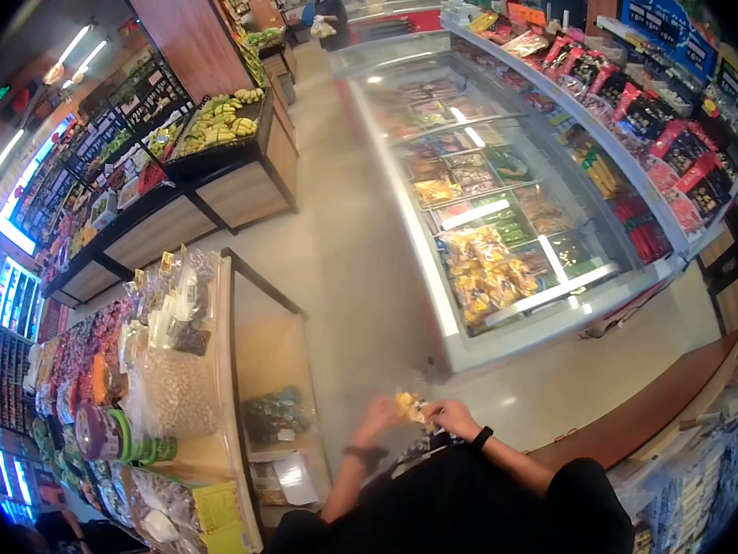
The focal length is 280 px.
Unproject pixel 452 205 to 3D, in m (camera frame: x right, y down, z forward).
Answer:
(0.336, -0.292, 1.092)

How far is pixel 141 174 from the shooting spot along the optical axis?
1.605 metres

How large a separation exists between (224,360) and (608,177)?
1.477 meters

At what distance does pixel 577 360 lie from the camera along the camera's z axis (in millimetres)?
1431

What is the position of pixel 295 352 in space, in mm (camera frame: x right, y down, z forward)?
(-436, 448, 1606)

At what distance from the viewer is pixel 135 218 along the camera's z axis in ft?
5.702

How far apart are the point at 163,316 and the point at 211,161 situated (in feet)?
4.085

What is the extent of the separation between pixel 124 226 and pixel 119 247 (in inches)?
13.86

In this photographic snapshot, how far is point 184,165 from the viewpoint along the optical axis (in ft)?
4.905

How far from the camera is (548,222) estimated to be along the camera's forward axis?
0.949m

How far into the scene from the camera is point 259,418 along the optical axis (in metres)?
1.298

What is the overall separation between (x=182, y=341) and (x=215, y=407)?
258 mm

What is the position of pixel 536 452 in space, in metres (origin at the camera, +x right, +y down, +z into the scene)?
(0.864, 0.909, 1.066)

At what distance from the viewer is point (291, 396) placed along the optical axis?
1.424 metres

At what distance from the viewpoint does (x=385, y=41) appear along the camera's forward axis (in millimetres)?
1809

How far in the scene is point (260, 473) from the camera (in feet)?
3.527

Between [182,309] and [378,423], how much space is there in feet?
2.405
